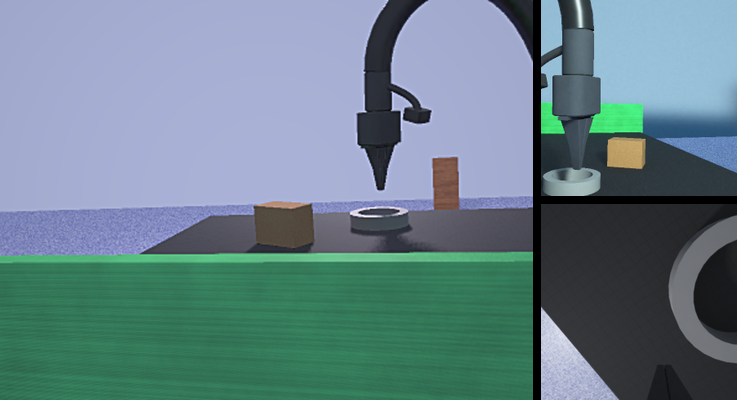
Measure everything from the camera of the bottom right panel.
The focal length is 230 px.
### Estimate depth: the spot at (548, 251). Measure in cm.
17.9 centimetres.

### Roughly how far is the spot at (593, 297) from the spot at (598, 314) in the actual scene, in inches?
0.6 inches.

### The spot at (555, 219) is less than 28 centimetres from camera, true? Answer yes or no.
Yes.

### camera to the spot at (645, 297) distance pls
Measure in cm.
18.6 centimetres.

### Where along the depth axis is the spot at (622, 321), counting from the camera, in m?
0.192 metres.

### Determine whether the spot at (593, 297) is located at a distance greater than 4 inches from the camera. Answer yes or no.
Yes.

